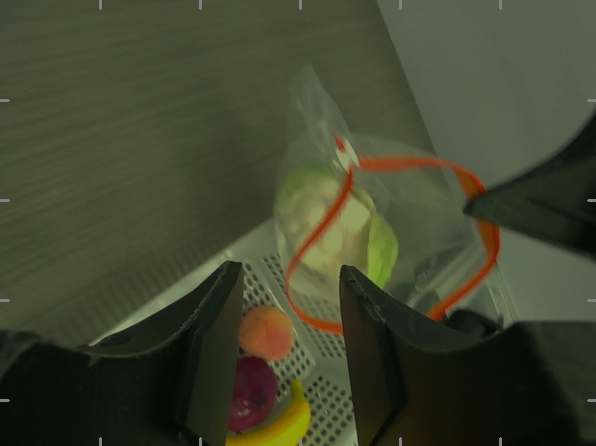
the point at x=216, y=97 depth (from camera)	19 inches
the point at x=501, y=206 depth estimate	9 inches
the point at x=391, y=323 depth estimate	3 inches
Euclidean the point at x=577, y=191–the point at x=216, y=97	16 inches
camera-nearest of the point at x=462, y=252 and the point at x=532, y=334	the point at x=532, y=334
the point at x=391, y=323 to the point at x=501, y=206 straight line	7 inches
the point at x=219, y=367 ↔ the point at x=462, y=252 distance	28 inches
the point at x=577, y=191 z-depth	9 inches
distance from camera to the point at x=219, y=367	4 inches
